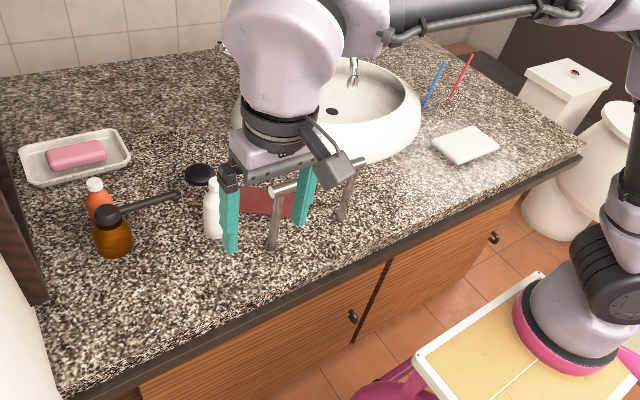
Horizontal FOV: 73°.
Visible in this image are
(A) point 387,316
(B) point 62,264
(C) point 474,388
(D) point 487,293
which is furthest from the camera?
(D) point 487,293

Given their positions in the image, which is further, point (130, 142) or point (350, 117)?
point (350, 117)

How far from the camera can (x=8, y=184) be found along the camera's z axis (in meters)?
0.910

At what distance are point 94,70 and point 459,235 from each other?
1.357 m

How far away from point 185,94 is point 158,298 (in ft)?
2.457

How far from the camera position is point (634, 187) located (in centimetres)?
55.3

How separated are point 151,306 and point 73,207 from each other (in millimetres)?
333

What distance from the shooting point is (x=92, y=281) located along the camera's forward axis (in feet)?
2.869

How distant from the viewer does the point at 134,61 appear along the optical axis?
4.826 feet

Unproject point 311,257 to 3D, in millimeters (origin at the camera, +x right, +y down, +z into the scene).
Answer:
(-20, 134, 1011)

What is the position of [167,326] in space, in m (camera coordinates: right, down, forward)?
(-0.294, 0.244, 0.835)

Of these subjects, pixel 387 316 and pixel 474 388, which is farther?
pixel 387 316

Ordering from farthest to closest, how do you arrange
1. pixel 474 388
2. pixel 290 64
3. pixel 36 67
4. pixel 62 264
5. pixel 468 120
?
pixel 36 67 > pixel 468 120 > pixel 62 264 > pixel 474 388 > pixel 290 64

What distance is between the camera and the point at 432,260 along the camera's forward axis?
1586mm

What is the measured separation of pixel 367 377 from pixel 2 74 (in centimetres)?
245.5

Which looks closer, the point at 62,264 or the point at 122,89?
the point at 62,264

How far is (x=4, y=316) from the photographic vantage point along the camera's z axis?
1.730 feet

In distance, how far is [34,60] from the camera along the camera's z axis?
2407mm

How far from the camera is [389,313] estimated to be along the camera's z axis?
1734 mm

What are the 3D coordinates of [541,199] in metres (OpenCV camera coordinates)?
(1.251, -0.003, 2.449)

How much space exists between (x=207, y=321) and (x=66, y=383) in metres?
0.252

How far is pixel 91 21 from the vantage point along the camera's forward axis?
8.005ft

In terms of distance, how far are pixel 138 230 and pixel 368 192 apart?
0.596 meters
